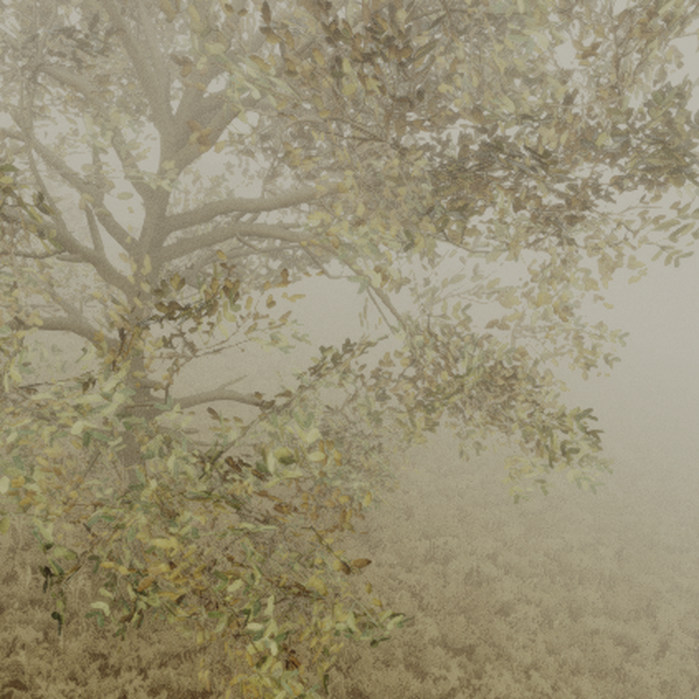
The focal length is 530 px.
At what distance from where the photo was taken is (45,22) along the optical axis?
7736 mm

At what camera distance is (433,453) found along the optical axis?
15163 mm

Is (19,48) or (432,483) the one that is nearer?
(19,48)

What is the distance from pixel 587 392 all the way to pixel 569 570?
679 inches

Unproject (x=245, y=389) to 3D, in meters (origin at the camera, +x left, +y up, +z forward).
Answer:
(3.25, -1.34, 16.42)

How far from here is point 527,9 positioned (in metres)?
4.03

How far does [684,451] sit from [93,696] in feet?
76.5

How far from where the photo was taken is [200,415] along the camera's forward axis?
13829 millimetres

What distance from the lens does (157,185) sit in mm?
7258

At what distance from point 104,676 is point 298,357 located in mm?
14968

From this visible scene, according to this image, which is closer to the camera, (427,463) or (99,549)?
(99,549)

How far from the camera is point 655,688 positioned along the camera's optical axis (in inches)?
332

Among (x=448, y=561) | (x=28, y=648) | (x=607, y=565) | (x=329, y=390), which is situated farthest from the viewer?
(x=329, y=390)

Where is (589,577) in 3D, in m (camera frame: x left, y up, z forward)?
(-5.32, -5.10, 11.22)

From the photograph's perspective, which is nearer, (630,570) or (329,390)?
(630,570)

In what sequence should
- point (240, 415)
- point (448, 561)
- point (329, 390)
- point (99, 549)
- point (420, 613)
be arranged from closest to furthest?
1. point (99, 549)
2. point (420, 613)
3. point (448, 561)
4. point (240, 415)
5. point (329, 390)

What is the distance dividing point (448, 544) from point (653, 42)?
9.06m

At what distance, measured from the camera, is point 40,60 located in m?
7.16

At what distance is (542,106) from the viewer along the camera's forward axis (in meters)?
5.22

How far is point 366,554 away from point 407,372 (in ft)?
42.5

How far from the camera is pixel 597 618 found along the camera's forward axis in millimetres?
9497

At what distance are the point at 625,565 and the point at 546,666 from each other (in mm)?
4810
